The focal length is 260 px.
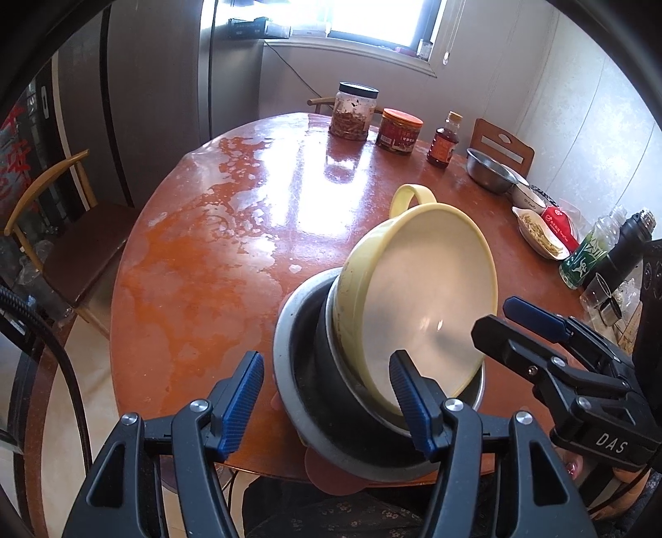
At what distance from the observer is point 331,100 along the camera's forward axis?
1019 millimetres

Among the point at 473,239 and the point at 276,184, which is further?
the point at 276,184

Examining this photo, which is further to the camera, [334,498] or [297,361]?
[334,498]

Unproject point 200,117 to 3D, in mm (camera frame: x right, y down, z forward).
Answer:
(-438, -587, 642)

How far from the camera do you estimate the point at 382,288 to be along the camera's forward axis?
0.140 metres

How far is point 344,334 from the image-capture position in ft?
0.371

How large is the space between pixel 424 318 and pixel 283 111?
4.767ft

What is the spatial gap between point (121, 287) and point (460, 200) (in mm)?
587

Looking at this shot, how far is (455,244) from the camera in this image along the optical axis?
5.52 inches

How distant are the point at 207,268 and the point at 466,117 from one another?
61.65 inches

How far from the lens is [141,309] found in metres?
0.201

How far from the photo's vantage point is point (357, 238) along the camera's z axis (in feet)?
1.026

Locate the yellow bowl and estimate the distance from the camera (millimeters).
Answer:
(418, 301), 155 millimeters

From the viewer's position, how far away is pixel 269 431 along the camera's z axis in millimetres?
168

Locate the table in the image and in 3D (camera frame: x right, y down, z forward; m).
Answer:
(198, 257), at (-0.143, -0.035, 0.252)

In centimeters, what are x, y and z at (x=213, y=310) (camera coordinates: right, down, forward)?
(-10.7, 2.0, 21.9)

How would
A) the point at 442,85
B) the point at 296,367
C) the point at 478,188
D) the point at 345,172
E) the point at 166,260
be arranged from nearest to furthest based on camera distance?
the point at 296,367
the point at 166,260
the point at 345,172
the point at 478,188
the point at 442,85

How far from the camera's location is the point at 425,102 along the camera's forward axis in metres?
1.043

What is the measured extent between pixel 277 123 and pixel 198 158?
27.1cm

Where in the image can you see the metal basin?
[306,397]
